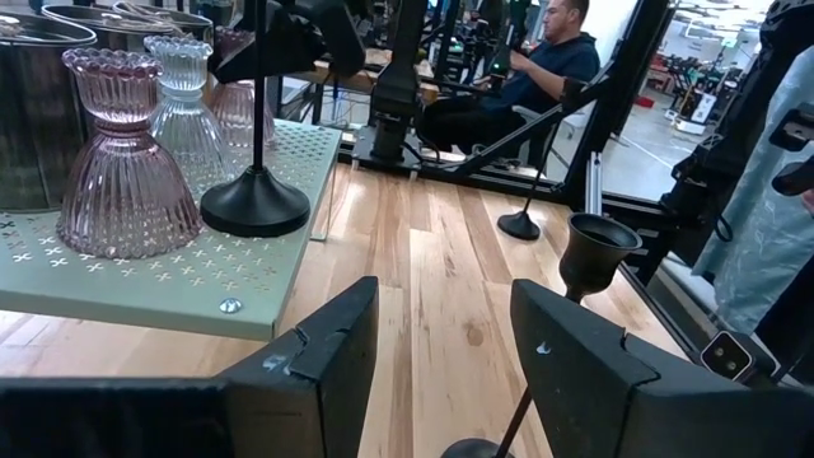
(1) How far are the tips of the gripper jaws from the metal tin at (x=43, y=138), in cm? Just the number.
Solution: 23.8
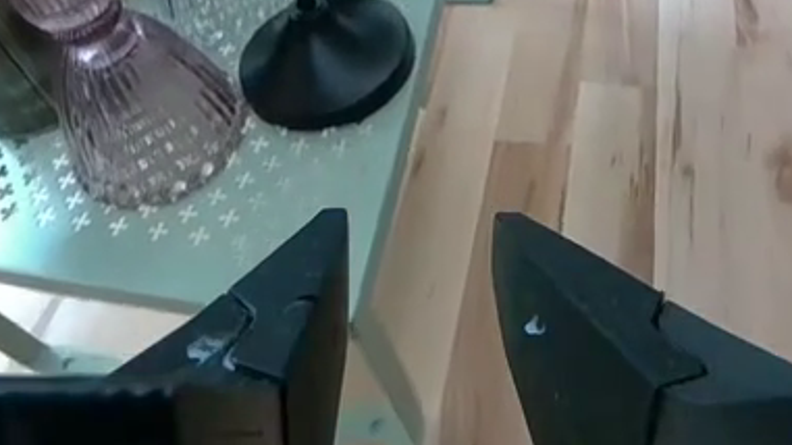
(2) How far are the tips of the gripper jaws from the candle holder at (x=329, y=55), in cm? Just the number.
Solution: 14.7
